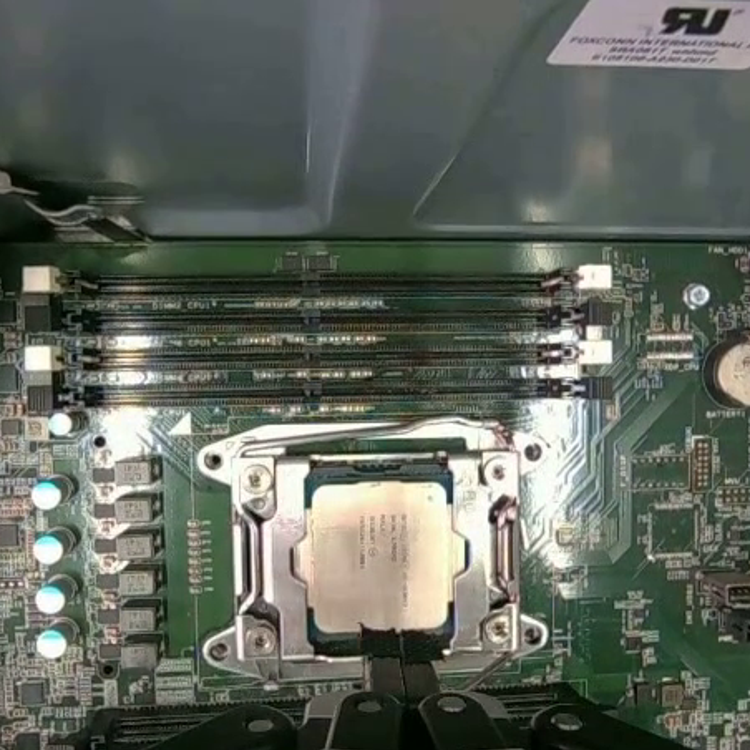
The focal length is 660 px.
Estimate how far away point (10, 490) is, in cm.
18.8
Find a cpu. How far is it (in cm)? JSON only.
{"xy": [375, 556], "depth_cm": 18.9}
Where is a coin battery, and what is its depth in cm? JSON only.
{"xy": [740, 370], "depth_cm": 19.9}
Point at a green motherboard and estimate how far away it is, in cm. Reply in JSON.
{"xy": [626, 550], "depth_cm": 20.4}
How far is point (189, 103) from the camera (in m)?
0.109
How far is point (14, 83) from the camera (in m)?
0.102
